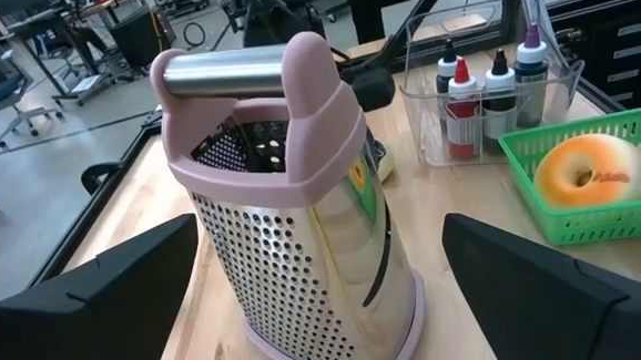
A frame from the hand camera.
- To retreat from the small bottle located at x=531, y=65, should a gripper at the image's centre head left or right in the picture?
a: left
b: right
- a: left
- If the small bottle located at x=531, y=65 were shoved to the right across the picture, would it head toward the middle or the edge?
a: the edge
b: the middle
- a: the edge
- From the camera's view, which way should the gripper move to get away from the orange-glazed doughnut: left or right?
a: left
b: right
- a: left
